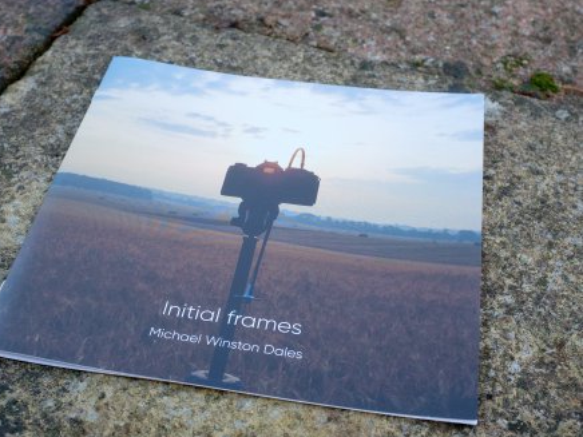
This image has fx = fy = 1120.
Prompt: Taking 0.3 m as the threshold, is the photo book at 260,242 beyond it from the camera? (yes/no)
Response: Yes.

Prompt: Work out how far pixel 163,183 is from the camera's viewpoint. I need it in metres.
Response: That's 0.532 m.

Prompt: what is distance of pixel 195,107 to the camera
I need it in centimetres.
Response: Somewhere near 55.9 cm.

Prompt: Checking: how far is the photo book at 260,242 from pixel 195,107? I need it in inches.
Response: roughly 3.6 in

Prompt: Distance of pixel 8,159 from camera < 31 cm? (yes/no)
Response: No.

